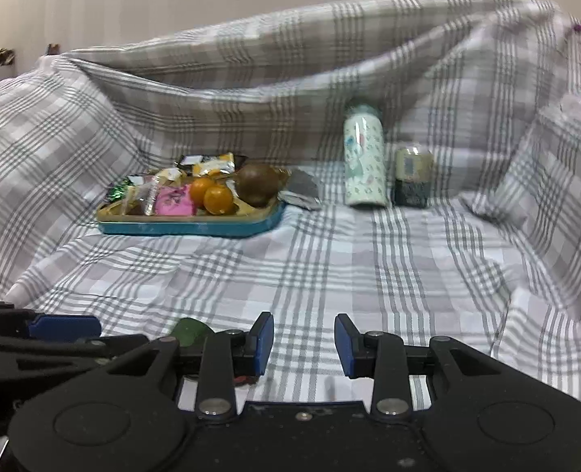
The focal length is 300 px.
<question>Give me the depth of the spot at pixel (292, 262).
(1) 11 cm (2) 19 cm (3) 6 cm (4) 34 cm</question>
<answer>(4) 34 cm</answer>
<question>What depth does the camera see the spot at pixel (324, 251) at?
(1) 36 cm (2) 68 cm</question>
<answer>(1) 36 cm</answer>
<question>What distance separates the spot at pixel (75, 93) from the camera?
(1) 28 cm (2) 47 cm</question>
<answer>(2) 47 cm</answer>
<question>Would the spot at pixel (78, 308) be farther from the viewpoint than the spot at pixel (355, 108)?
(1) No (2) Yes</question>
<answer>(1) No</answer>
